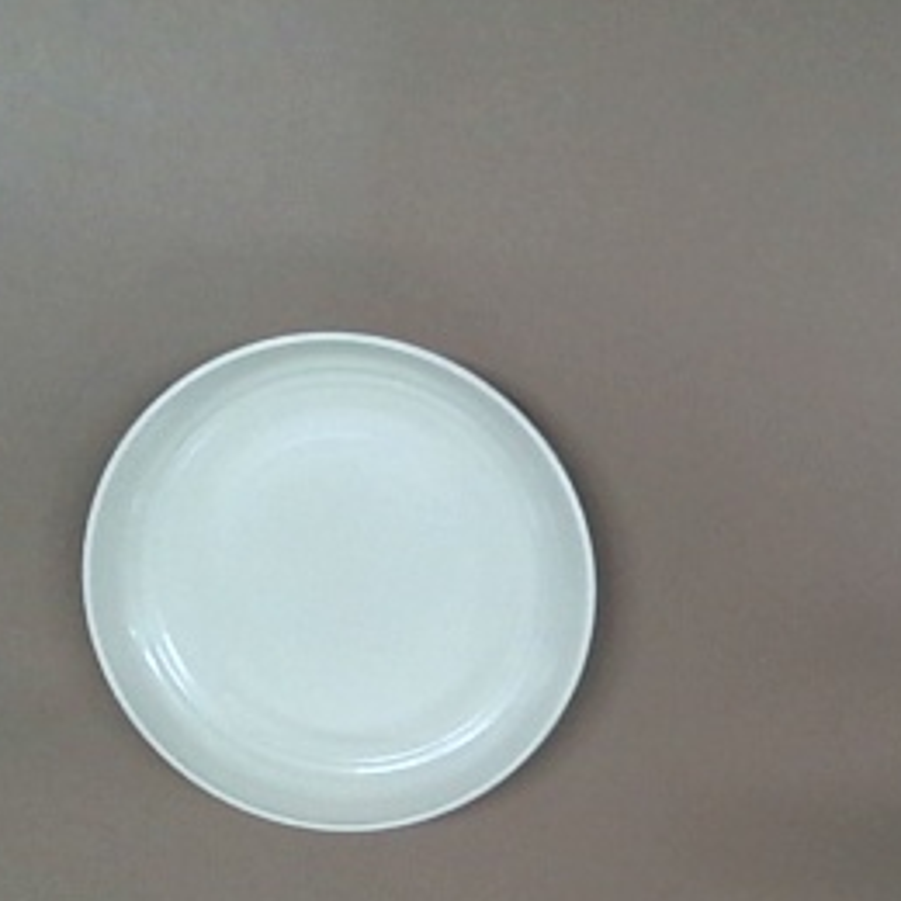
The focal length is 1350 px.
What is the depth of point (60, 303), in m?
0.52
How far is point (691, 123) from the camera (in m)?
0.51
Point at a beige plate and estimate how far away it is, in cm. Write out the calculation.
Position in the image: (341, 580)
Edge pixels: (81, 582), (597, 582)
Apparent size = 597 − 81 = 516 px
True size ≈ 20.1 cm
Distance = focal length × true size / apparent size = 1350 × 20.1 / 516 = 52.6 cm
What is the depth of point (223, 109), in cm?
50.7
